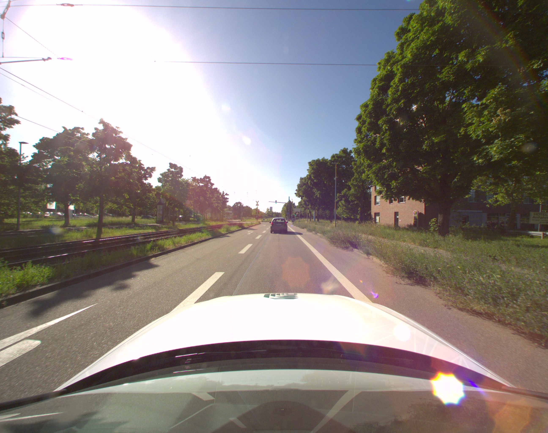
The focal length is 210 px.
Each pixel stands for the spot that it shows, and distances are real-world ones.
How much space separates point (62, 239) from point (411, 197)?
68.0ft

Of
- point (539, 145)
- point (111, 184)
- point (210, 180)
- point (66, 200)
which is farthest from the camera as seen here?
point (210, 180)

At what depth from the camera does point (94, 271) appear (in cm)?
540

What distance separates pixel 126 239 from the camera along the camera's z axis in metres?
15.6

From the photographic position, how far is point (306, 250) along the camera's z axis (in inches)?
370

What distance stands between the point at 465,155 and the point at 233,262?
9.70m

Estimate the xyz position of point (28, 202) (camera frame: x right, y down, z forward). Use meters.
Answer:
(-33.69, -1.72, 27.69)

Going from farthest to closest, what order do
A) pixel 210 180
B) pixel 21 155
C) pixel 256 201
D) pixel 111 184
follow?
pixel 256 201
pixel 210 180
pixel 21 155
pixel 111 184

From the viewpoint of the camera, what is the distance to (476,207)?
33622mm

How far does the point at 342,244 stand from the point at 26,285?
32.9 feet

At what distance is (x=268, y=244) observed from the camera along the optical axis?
1125cm

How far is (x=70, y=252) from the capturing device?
950 centimetres

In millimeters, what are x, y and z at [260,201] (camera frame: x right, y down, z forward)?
(-4362, -3434, 52166)

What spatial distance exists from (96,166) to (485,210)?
2078 inches

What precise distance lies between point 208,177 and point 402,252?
3926 cm

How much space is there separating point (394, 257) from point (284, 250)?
195 inches

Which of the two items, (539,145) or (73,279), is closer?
(73,279)

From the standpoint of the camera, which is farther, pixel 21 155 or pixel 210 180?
pixel 210 180

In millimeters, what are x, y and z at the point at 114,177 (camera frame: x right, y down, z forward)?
(-15271, -3456, 19166)

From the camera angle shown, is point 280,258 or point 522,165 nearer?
point 280,258

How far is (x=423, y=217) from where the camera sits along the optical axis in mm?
33121

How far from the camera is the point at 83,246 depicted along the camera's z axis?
12145 millimetres

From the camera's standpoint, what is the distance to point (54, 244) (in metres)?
11.4
